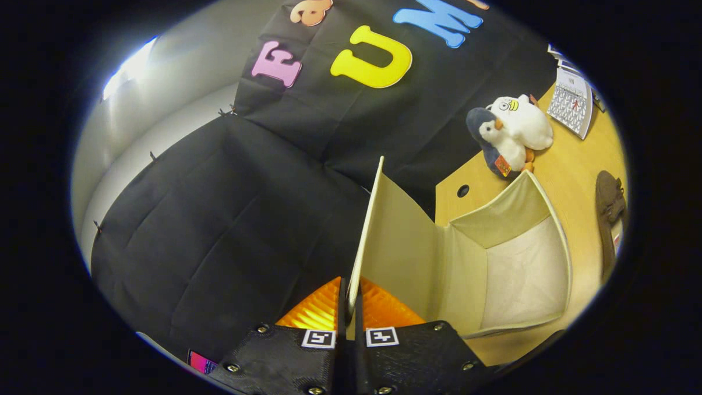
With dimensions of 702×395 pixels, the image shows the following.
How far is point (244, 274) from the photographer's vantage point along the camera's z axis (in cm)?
54.0

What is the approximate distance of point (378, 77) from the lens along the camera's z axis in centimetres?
63.4

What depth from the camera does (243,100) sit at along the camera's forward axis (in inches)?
34.10

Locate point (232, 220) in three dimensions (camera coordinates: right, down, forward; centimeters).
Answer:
(-45.0, 9.6, 62.0)

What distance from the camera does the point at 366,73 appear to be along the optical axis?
633 mm

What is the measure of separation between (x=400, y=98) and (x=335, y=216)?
25.38 inches

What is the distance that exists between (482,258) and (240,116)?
1342 millimetres

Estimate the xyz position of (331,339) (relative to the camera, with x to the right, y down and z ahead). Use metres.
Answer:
(-0.008, 0.069, 0.059)

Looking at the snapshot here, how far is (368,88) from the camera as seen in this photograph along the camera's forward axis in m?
0.681

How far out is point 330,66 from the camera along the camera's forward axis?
25.50 inches

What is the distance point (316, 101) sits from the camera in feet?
2.585

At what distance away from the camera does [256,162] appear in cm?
80.3

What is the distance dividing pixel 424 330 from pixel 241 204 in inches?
30.39

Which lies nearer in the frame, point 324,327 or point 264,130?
point 324,327

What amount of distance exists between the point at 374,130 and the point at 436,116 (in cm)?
28.2

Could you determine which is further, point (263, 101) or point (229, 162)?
point (263, 101)

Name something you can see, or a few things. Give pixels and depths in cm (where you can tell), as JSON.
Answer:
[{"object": "plush penguin", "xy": [507, 149], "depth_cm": 32.9}, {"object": "desk calendar", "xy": [571, 99]}, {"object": "wooden table", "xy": [580, 161]}, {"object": "box", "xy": [557, 236]}, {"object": "brown shoe", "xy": [609, 216]}]
